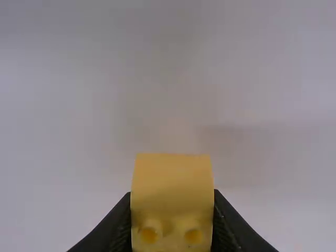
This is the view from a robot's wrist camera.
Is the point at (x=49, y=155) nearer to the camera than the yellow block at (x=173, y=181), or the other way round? the yellow block at (x=173, y=181)
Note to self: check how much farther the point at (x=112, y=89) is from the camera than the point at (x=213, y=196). ~3.3 centimeters
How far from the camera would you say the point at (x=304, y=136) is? ~13.0 centimeters
